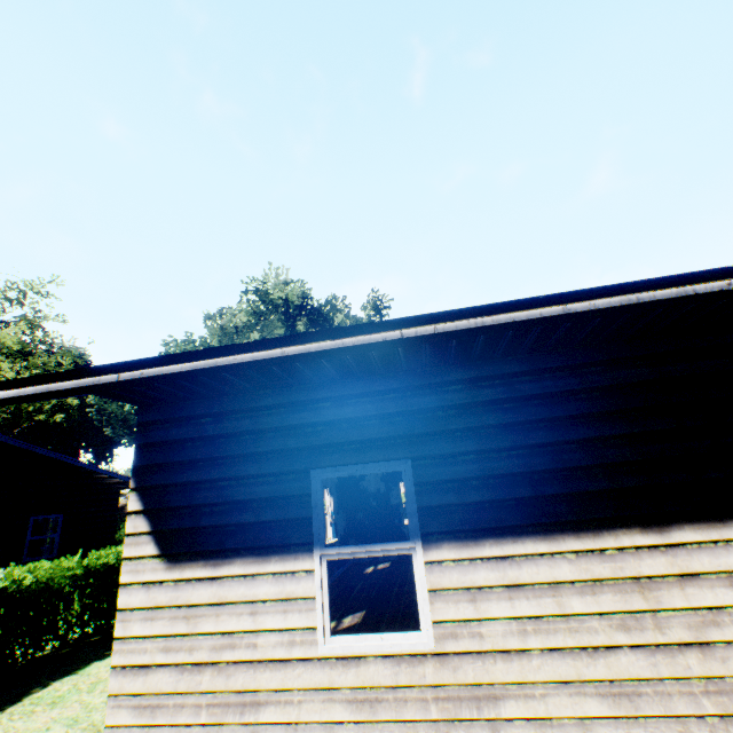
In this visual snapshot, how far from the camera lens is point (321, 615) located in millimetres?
3369

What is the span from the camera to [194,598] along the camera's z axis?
3611 mm

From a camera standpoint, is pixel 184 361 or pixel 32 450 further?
pixel 32 450

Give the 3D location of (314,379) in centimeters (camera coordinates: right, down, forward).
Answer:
(-57, 14, 398)

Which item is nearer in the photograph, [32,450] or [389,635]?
[389,635]

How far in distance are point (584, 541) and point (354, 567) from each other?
33.4 feet

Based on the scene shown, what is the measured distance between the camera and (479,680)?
3045 millimetres

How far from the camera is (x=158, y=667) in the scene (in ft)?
11.4

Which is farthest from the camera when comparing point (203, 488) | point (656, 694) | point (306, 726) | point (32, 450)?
point (32, 450)

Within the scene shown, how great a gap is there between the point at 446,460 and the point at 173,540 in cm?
294

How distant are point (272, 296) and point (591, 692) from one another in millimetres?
40999

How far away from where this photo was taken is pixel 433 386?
385 cm

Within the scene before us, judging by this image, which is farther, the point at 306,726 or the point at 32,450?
the point at 32,450

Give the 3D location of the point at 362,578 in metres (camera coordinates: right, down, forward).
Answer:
(-0.11, 5.90, 10.17)

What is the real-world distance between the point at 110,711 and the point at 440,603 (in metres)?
3.26

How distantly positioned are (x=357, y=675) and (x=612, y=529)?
256cm

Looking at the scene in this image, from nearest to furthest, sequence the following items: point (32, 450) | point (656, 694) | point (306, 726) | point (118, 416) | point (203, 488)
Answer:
point (656, 694) → point (306, 726) → point (203, 488) → point (32, 450) → point (118, 416)

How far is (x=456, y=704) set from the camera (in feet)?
9.92

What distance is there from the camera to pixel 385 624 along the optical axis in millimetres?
6582

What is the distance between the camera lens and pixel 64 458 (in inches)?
596

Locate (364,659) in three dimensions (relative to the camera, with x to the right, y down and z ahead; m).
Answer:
(-0.02, 2.57, 3.22)

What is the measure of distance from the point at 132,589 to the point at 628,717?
4518 mm

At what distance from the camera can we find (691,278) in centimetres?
248
